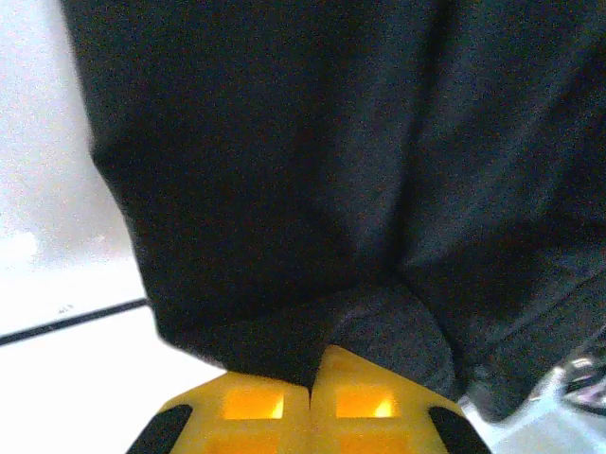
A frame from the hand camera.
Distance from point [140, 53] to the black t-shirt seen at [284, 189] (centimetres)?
about 5.2 centimetres

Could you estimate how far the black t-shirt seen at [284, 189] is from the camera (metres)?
about 0.115 metres

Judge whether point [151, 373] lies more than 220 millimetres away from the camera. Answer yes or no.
no

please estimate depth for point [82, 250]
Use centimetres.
about 10.4 centimetres

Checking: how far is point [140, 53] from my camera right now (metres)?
about 0.086 metres

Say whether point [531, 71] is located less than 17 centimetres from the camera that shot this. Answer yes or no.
yes

